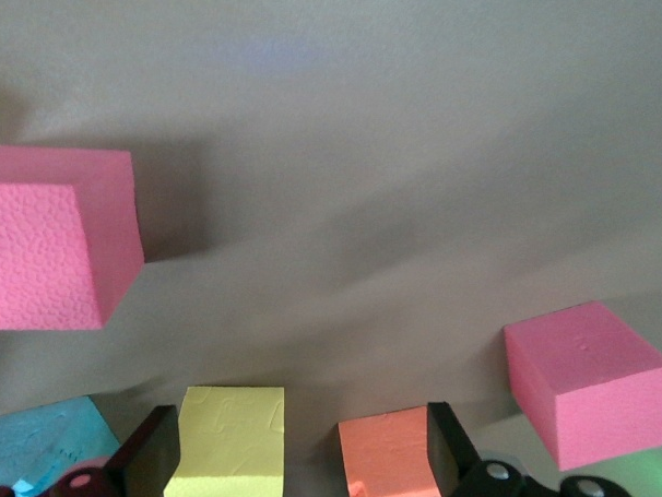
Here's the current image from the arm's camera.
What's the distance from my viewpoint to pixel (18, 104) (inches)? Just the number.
7.4
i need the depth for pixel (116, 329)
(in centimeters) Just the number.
23.8
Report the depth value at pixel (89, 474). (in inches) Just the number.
4.0
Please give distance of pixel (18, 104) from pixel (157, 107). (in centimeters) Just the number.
6.1
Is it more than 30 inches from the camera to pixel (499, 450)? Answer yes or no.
No.
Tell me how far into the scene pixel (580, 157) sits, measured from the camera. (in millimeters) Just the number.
218
